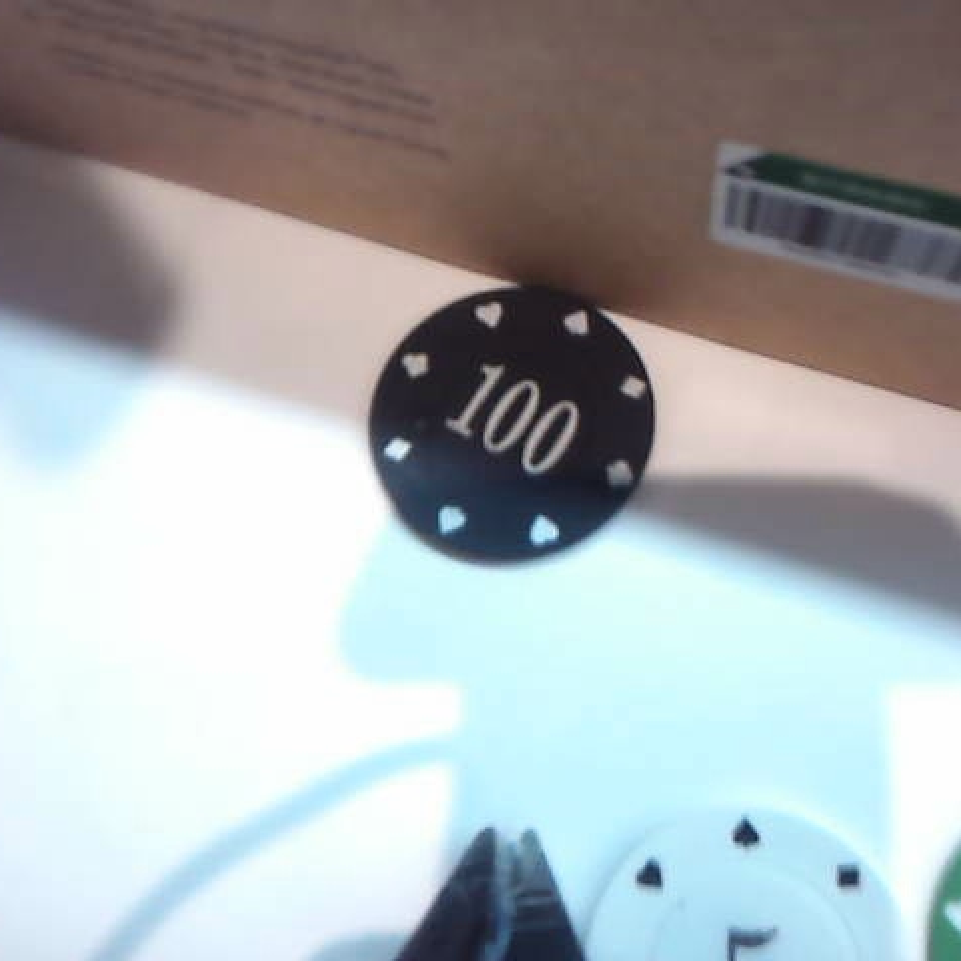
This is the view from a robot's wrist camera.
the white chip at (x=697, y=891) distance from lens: 108 millimeters
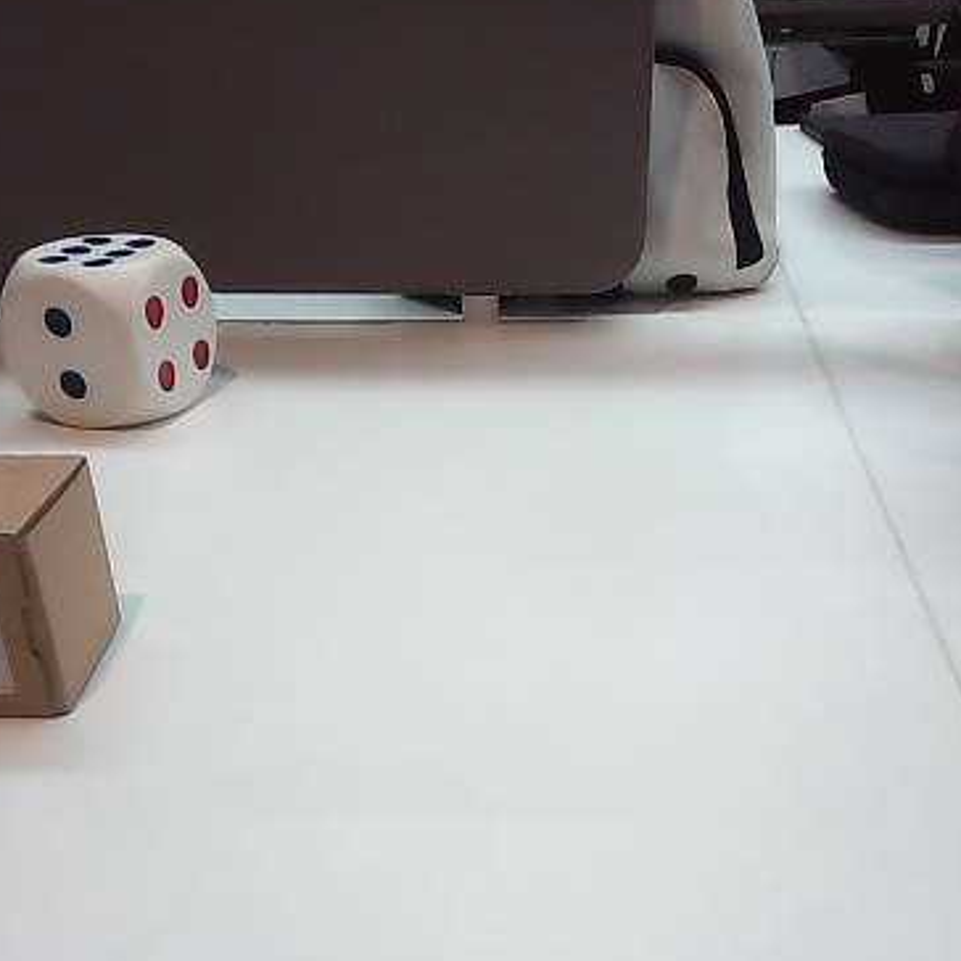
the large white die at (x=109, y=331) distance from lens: 589 millimeters
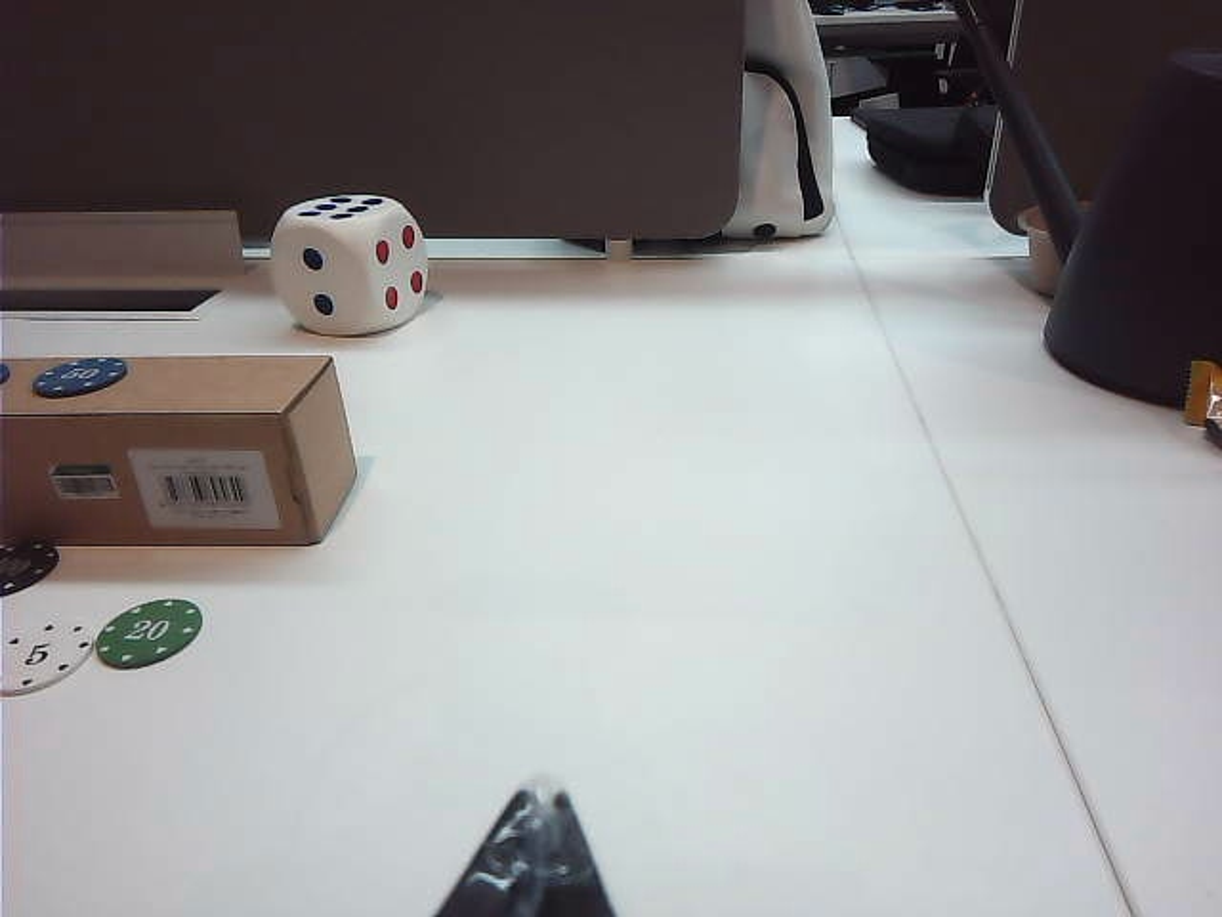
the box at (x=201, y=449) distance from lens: 376 millimeters
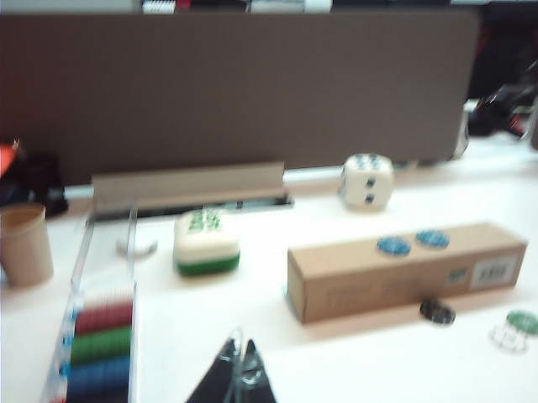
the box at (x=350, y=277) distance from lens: 423 millimeters
